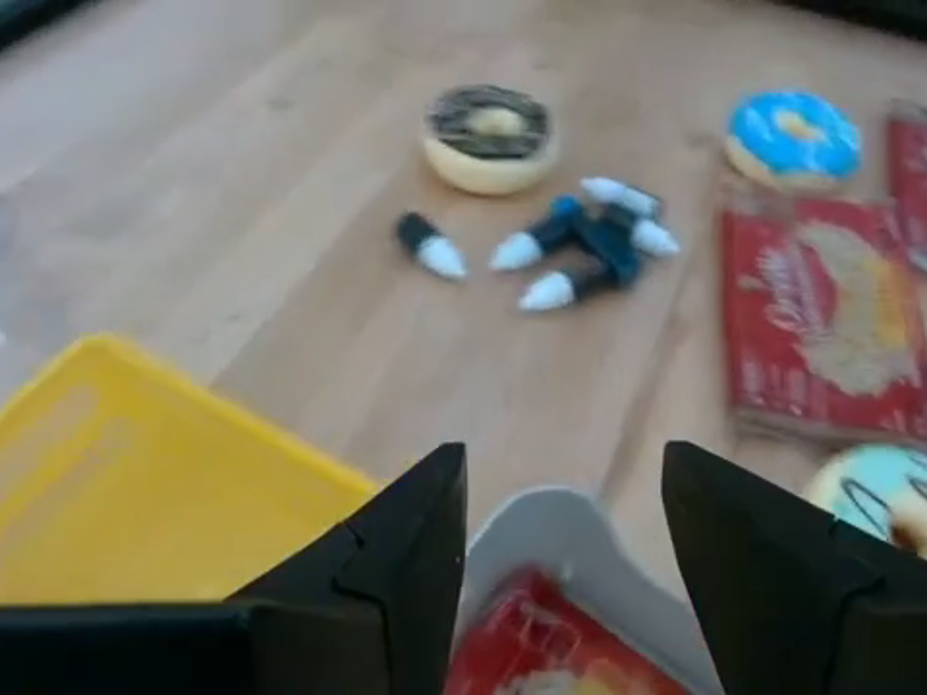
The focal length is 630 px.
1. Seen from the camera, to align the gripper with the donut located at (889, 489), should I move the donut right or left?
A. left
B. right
A
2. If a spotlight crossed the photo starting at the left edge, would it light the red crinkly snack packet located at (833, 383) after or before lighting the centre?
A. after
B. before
A
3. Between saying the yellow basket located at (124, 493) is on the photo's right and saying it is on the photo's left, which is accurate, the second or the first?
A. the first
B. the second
B
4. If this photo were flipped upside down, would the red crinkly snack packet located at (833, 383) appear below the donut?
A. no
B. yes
B
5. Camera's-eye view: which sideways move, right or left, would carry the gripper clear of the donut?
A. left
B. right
A
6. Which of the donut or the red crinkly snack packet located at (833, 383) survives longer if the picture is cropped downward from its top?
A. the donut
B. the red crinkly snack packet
A
